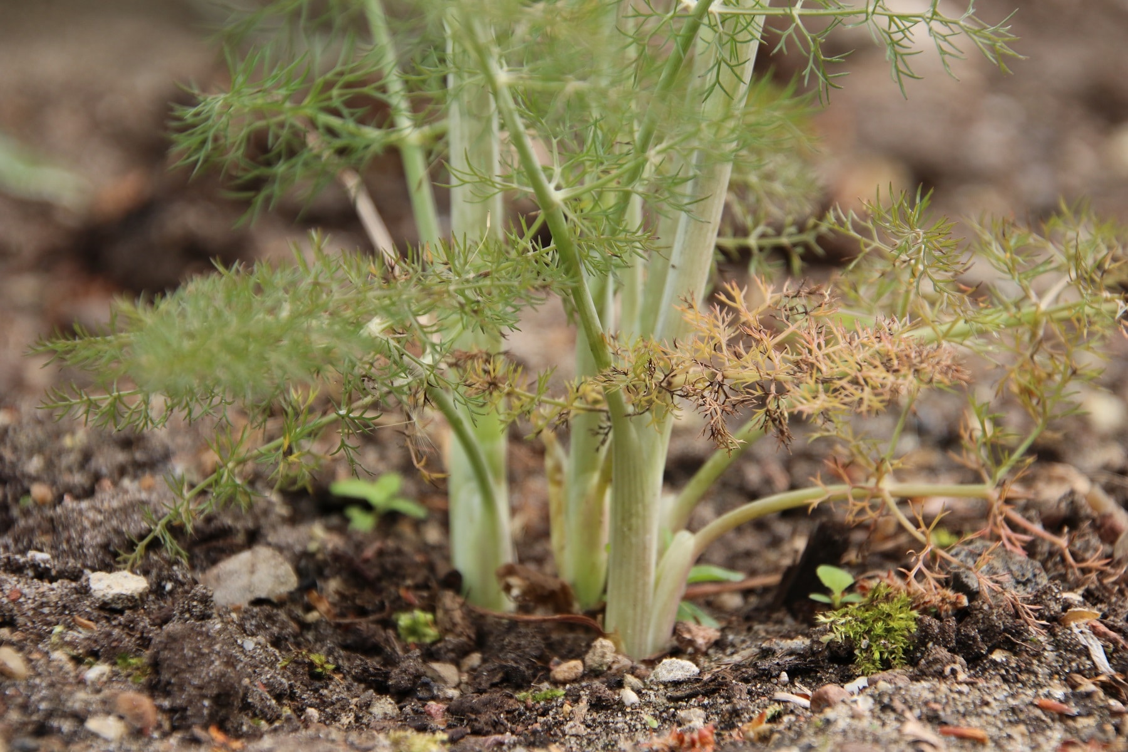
From where the camera is, is the pale green stem at pixel (483, 428) the more distant one compared to the moss clump at pixel (874, 628)? Answer yes or no.
=> Yes.
Compute the depth of the gray stone at pixel (250, 578) in camera coordinates.
=> 38.4 cm.
In this image, is the tiny sprout at pixel (377, 499) over 91 cm away from the camera? Answer yes or no.
=> No.
depth from camera for the spot at (513, 603)
=> 40.7 cm.
The spot at (61, 434): more than 30 cm from the lens or not? Answer yes or no.
=> Yes.
Estimate how far the pale green stem at pixel (483, 428) lies from the moss clump at pixel (874, 628) in the physical scene.
=> 13.5 cm.
